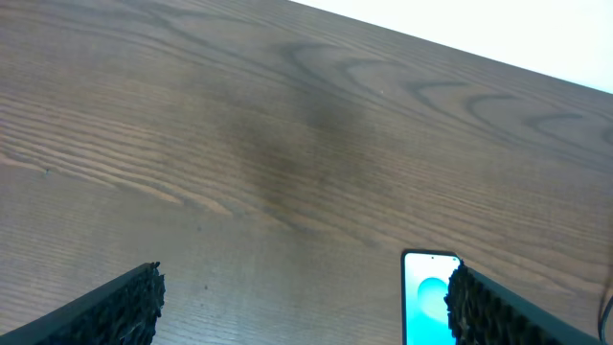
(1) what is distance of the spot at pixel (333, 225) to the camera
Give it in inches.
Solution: 15.0
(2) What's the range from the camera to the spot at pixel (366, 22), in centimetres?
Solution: 50.0
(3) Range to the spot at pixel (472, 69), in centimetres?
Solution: 50.3
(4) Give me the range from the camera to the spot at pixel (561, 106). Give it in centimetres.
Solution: 50.7
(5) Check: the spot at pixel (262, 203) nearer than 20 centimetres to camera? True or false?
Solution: False
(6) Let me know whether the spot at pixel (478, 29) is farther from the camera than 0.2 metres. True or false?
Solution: True
